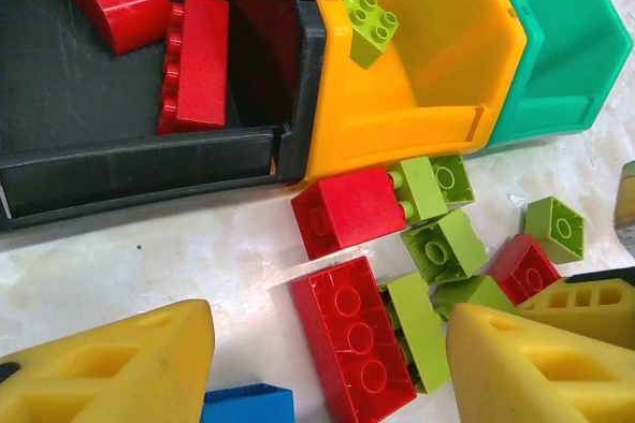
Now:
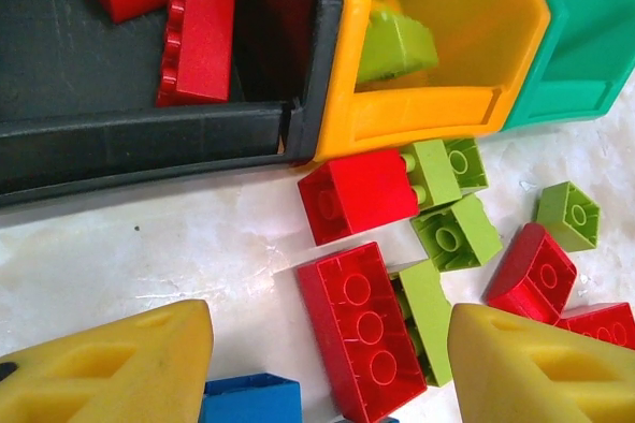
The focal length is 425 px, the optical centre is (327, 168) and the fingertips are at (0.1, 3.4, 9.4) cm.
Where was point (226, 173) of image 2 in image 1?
[222, 194]
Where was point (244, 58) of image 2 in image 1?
[239, 86]
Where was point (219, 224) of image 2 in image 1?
[217, 242]
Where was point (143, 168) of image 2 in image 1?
[144, 191]
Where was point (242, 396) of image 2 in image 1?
[239, 403]
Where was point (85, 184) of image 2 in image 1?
[90, 207]
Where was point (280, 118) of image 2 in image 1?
[272, 142]
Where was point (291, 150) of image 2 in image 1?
[282, 171]
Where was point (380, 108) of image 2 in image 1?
[366, 130]
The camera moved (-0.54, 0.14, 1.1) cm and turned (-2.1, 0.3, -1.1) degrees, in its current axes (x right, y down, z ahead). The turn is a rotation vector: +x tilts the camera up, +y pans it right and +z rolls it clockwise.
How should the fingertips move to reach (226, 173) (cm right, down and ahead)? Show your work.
In image 1: (222, 194)
Lens distortion: small
Corrected for the turn = (222, 194) rotated by (2.1, -0.3, 1.1) degrees = (219, 176)
Parallax in x = 219 − 226 = -7 px, too small to triangulate
Depth by eye ≈ 15.8 cm
Right of the camera = (x − centre x) × depth / focal length = (226 − 327) × 15.8 / 425 = -3.8 cm
Down from the camera = (y − centre y) × depth / focal length = (173 − 168) × 15.8 / 425 = 0.2 cm
Offset = (right, down, depth) − fingertips = (-3.8, 0.2, 15.8) − (0.1, 3.4, 9.4) = (-3.9, -3.2, 6.4) cm
Is that point where the fingertips would close? no
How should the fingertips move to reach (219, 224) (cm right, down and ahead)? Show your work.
In image 1: (217, 242)
Lens distortion: small
Corrected for the turn = (217, 242) rotated by (2.1, -0.3, 1.1) degrees = (214, 224)
Parallax in x = 214 − 219 = -5 px, too small to triangulate
Depth by eye ≈ 17.8 cm
Right of the camera = (x − centre x) × depth / focal length = (219 − 327) × 17.8 / 425 = -4.5 cm
Down from the camera = (y − centre y) × depth / focal length = (224 − 168) × 17.8 / 425 = 2.3 cm
Offset = (right, down, depth) − fingertips = (-4.5, 2.3, 17.8) − (0.1, 3.4, 9.4) = (-4.6, -1.1, 8.4) cm
Is that point where the fingertips would close? no
